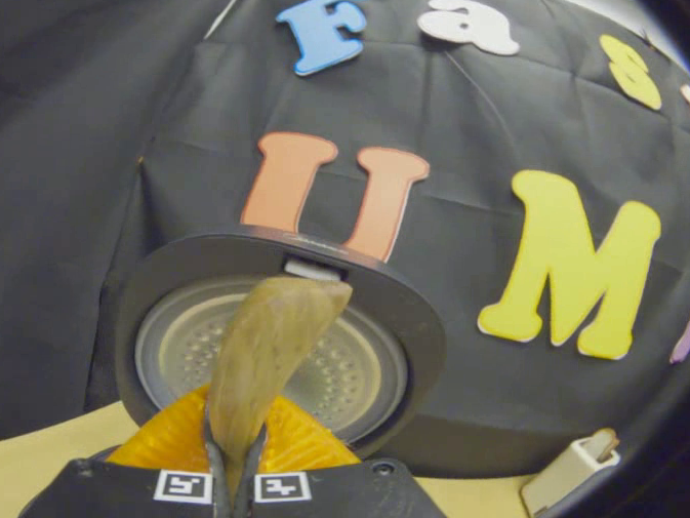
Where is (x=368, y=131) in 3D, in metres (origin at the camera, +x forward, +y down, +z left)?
(0.618, -0.273, -0.061)

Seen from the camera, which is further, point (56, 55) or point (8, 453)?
point (56, 55)

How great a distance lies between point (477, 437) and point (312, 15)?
43.81 inches

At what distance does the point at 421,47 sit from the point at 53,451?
3.355 feet

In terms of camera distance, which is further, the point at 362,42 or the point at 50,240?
the point at 362,42

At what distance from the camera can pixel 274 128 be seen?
0.66 meters

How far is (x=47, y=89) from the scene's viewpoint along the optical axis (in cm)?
41.4

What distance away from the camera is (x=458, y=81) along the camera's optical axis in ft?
1.95

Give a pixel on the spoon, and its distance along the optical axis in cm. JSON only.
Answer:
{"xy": [269, 354], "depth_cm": 9.3}

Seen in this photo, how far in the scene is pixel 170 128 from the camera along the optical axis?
2.240 ft

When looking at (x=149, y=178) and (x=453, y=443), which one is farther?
(x=149, y=178)

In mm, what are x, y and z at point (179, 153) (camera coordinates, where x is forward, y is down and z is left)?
(668, -280, 358)

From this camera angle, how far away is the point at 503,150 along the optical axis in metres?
0.55

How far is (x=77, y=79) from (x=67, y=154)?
0.21 meters

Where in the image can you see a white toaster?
(567, 472)

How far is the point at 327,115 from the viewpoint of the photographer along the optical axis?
2.096 feet

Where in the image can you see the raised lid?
(388,313)

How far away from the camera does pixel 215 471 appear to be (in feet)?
0.24

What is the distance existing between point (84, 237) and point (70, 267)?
86 mm

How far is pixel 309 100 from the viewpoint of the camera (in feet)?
2.15
